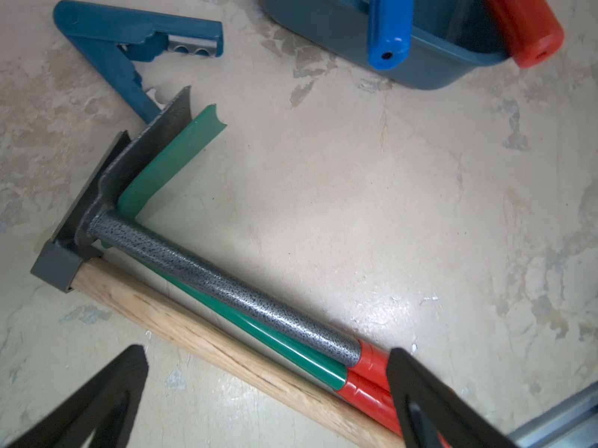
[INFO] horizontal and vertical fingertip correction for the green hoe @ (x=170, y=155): left 3.0 in, up 1.6 in
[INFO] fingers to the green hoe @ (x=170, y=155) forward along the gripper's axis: 5.0 in
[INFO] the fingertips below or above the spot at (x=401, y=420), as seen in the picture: above
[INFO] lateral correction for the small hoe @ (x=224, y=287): left
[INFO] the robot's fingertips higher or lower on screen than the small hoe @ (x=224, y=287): lower
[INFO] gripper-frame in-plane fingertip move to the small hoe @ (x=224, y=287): left 1.4 in, down 1.6 in
